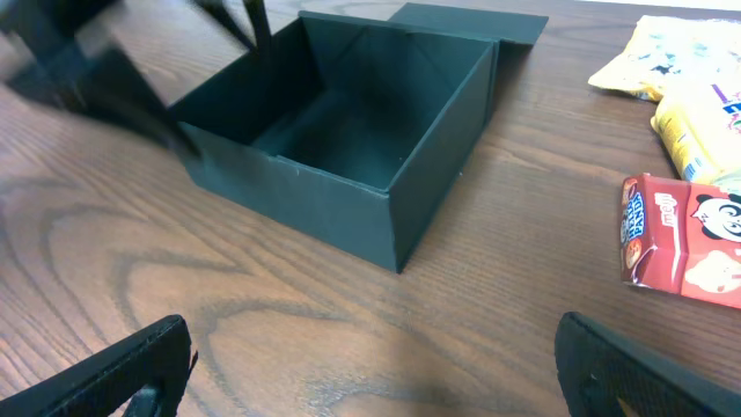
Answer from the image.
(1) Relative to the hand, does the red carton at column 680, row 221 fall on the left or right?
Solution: Right
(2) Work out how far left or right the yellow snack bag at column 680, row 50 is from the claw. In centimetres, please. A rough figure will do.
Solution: 28 cm right
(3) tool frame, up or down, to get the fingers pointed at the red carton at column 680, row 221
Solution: Down
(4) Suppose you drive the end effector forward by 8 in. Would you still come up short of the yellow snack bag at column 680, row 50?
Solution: Yes
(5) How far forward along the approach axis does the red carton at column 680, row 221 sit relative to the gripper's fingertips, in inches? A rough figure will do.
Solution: 4 in
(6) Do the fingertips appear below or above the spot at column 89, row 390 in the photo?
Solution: Above
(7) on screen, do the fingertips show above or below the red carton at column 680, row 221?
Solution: Below
